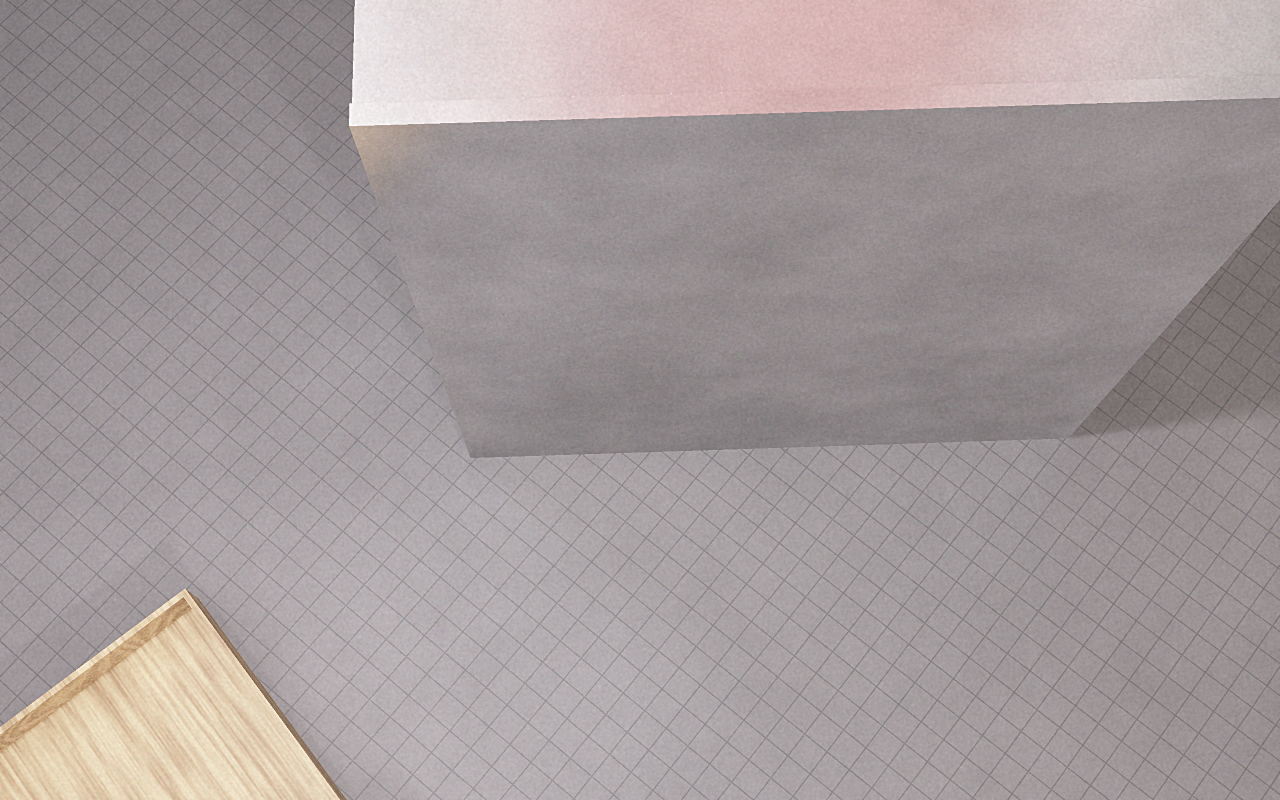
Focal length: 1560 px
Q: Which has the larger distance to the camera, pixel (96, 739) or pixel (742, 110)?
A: Pixel (96, 739).
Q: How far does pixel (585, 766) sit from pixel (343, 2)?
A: 0.368m.
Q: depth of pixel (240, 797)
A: 0.610m.
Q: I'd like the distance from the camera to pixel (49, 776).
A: 0.612m.
